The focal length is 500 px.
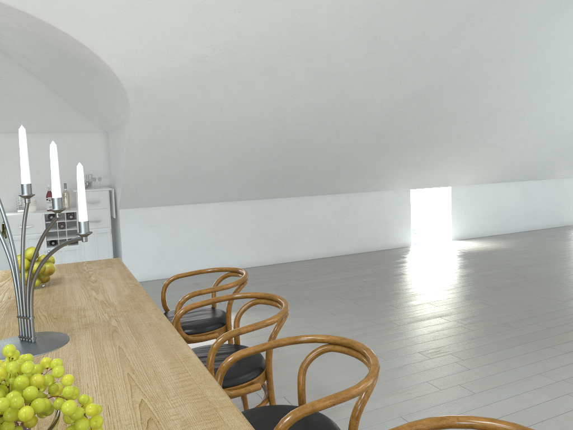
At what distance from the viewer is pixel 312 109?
5.40m

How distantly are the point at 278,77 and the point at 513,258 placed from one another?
163 inches

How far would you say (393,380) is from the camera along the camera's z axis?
3125mm

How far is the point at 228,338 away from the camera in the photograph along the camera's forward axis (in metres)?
2.06

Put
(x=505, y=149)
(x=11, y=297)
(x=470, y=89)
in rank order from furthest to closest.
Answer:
(x=505, y=149), (x=470, y=89), (x=11, y=297)

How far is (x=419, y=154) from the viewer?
22.7 feet

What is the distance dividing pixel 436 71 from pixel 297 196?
252cm

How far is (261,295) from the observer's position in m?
2.55

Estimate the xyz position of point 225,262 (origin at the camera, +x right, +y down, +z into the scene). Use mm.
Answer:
(-803, 830, 6563)

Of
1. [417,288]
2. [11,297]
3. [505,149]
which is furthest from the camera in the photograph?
[505,149]

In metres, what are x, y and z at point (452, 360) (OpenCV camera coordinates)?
(1.14, 1.10, 3.40)

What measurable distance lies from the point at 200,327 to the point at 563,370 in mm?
2322

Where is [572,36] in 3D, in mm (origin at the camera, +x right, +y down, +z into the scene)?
(3247, -1860, 5627)

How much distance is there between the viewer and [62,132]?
6295mm

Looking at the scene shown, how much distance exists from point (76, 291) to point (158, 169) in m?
3.19

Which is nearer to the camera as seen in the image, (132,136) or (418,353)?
(418,353)

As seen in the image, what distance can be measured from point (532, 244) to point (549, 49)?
318cm

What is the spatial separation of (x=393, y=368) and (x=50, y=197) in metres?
4.61

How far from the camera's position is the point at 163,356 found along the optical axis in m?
1.55

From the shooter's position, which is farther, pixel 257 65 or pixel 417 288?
pixel 417 288

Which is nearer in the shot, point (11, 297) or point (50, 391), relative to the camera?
point (50, 391)

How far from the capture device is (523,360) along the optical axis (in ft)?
11.0

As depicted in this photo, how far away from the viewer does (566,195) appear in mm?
9408
